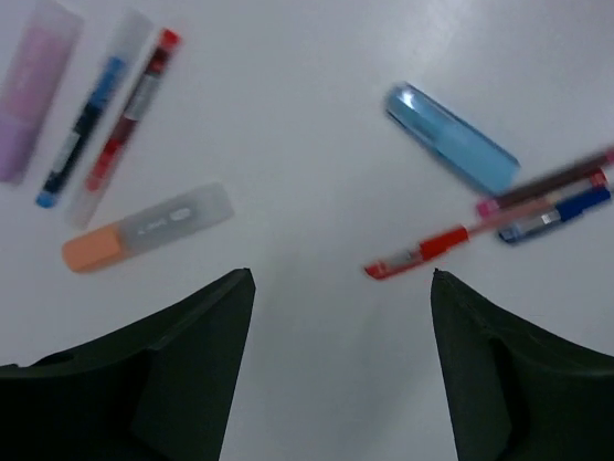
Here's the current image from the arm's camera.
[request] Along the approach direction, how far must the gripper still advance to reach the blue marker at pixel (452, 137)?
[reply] The blue marker at pixel (452, 137) lies ahead of the gripper tips, along the gripper axis, by 11 cm.
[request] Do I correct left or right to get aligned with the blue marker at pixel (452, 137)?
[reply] The blue marker at pixel (452, 137) is positioned to the gripper's right.
